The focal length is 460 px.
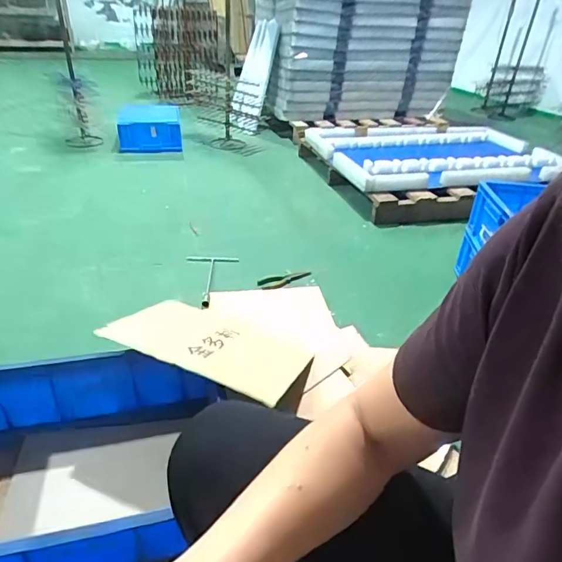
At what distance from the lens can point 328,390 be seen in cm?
97.4

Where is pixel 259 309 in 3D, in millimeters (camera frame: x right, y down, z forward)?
(-72, 93, 1493)

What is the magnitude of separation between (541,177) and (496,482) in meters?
2.426

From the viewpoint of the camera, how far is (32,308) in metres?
1.446

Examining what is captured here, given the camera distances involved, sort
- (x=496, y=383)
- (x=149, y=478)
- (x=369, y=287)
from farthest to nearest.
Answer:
(x=369, y=287) > (x=149, y=478) > (x=496, y=383)

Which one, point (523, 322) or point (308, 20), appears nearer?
point (523, 322)

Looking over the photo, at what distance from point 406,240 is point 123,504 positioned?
4.505 ft

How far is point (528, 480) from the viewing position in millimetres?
226

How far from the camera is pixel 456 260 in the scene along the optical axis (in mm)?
1733

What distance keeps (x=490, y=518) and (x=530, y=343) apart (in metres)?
0.091

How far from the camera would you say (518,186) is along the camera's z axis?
5.027 ft

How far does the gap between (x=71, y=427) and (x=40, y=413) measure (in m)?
0.071

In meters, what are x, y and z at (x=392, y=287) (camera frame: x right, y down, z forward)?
(0.409, 0.025, 1.668)

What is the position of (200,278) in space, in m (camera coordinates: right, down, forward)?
(-0.326, -0.008, 1.846)

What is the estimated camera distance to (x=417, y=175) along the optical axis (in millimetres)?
2175

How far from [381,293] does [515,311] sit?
1421mm

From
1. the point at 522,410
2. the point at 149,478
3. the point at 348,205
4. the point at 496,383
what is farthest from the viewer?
the point at 348,205

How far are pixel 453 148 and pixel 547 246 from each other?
2.694m

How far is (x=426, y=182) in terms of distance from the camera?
2.126 metres

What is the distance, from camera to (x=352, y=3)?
2452 millimetres

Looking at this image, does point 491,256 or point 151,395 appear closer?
point 491,256

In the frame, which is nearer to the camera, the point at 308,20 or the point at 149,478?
the point at 149,478

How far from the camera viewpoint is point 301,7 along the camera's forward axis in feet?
7.883
